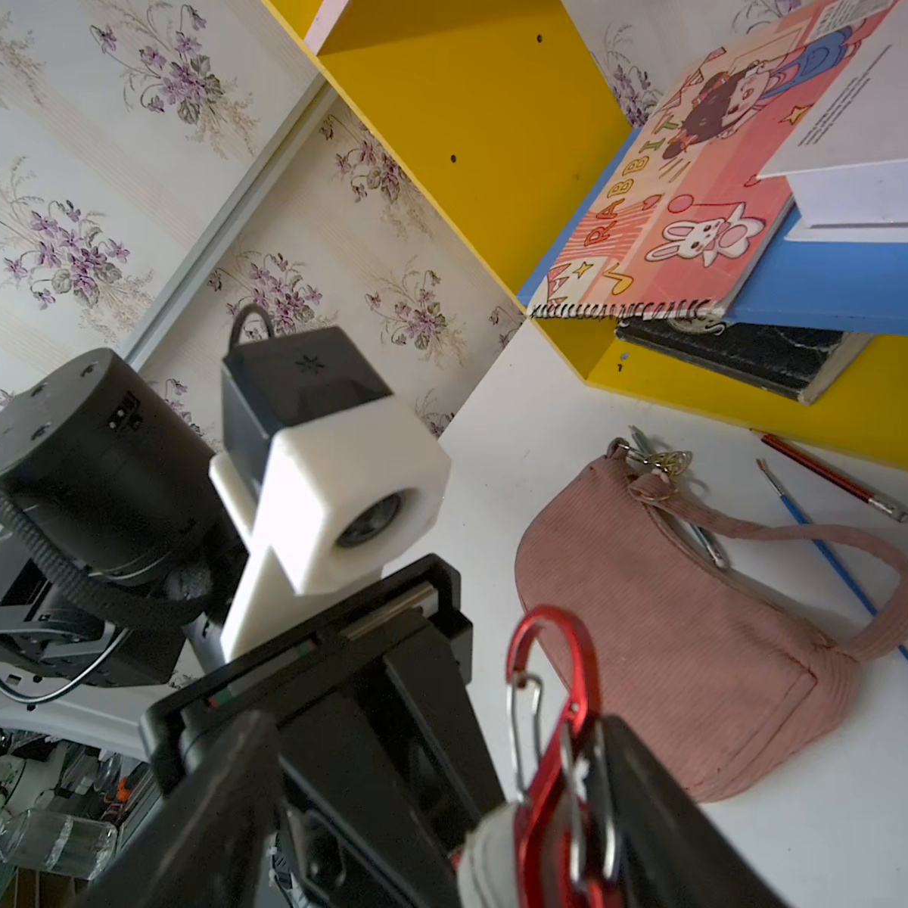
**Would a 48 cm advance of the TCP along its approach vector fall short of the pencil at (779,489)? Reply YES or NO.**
NO

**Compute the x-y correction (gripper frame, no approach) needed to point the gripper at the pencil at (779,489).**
26.2 cm right, then 10.2 cm down

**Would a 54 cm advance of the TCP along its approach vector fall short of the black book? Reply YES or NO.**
NO

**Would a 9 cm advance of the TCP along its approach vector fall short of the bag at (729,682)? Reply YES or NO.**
YES

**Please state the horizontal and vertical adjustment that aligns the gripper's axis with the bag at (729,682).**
19.6 cm right, then 18.0 cm down

